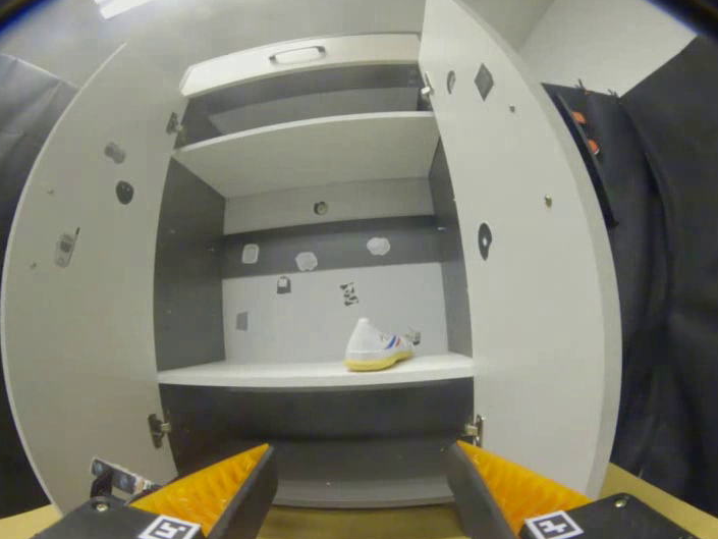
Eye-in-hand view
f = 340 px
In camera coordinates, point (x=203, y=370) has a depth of 47.0 cm.
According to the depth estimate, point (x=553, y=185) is 18.2 cm from the camera.
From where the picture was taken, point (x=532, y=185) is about 21.2 cm away.
